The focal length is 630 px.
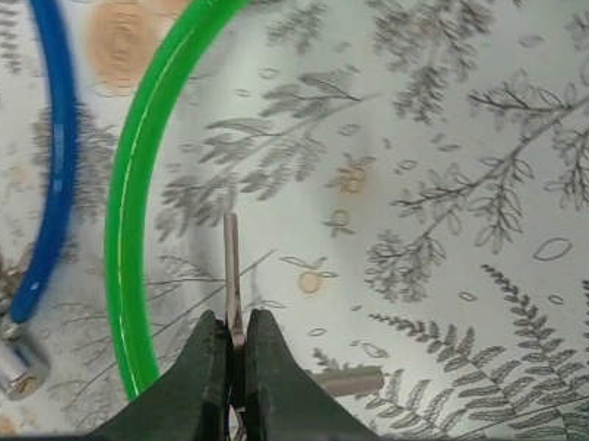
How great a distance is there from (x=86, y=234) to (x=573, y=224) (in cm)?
20.5

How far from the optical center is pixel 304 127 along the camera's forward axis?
8.87 inches

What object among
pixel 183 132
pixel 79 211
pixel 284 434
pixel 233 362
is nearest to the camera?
pixel 284 434

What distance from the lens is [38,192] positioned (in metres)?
0.30

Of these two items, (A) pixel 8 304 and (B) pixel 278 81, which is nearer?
(B) pixel 278 81

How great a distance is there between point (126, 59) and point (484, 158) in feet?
0.49

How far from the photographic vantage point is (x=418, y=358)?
0.22 m

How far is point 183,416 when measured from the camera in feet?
0.27

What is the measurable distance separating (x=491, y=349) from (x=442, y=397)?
0.03 m

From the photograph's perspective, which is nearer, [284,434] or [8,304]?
[284,434]

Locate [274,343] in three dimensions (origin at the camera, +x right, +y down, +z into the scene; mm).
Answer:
(-4, 23, 118)

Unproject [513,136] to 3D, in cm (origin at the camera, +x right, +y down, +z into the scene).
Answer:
(6.4, -2.4, 19.2)

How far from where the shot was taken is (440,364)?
21.4 centimetres

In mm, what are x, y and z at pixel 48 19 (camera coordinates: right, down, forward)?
(-107, -88, 271)

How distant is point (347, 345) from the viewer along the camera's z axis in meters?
0.23

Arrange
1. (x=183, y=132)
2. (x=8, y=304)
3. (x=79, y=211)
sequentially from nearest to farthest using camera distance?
1. (x=183, y=132)
2. (x=79, y=211)
3. (x=8, y=304)

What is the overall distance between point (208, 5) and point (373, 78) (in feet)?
0.20

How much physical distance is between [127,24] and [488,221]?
0.16m

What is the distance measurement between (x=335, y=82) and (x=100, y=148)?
11.7 cm

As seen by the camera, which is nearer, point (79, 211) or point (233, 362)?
point (233, 362)

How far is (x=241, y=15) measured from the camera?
231mm

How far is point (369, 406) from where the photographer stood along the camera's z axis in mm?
230

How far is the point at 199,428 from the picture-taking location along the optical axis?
79mm
